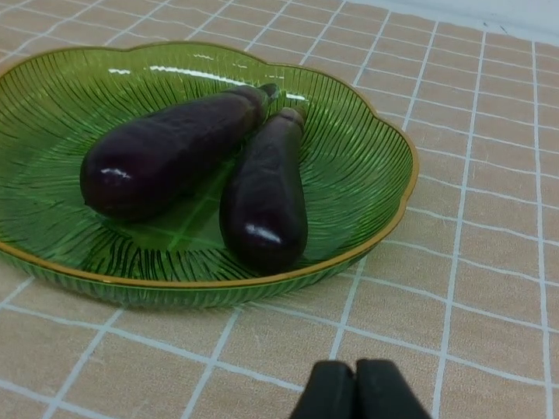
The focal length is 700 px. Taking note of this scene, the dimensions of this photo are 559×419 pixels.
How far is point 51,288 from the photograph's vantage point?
33.8 centimetres

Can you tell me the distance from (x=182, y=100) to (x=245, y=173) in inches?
4.84

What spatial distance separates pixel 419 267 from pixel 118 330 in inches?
6.32

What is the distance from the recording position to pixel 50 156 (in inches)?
16.25

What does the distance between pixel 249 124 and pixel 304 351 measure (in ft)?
0.521

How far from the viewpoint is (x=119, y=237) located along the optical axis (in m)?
0.373

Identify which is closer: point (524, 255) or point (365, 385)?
point (365, 385)

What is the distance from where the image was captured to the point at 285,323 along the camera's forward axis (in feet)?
1.093

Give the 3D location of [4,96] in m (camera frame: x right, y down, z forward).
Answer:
(-0.153, -0.063, 0.411)

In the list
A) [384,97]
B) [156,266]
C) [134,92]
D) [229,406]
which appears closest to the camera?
[229,406]

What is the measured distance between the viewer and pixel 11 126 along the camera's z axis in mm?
406

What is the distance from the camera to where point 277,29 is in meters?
0.636

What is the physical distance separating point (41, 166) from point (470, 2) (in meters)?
0.474

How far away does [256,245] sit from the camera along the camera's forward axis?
0.334 metres

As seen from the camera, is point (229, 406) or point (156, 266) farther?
point (156, 266)

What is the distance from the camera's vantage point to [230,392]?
0.973ft

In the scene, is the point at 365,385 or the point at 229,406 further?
the point at 229,406

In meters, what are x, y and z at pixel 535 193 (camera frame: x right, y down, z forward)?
(0.169, -0.011, 0.457)

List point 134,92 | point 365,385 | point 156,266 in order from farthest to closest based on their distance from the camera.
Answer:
point 134,92 > point 156,266 > point 365,385

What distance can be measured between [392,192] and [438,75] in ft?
0.806

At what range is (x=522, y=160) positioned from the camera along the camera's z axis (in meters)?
0.492

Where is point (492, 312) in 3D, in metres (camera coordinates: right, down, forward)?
(0.109, 0.053, 0.354)

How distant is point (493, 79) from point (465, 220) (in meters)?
0.229
